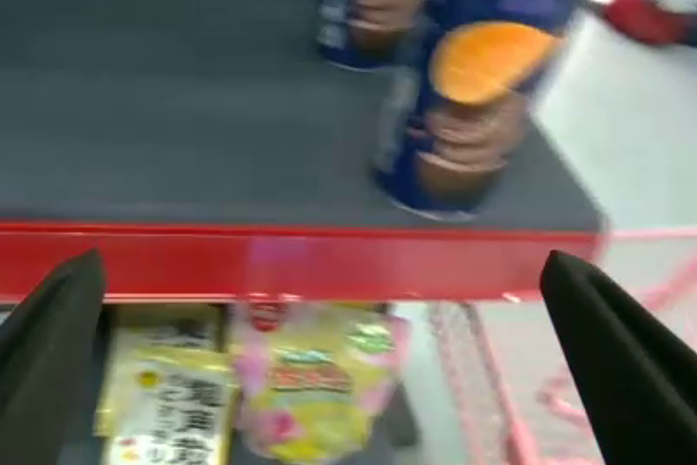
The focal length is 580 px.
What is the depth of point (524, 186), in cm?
32.4
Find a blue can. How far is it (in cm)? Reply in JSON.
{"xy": [484, 39], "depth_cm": 23.1}
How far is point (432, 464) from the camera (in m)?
1.193
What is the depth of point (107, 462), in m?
0.598
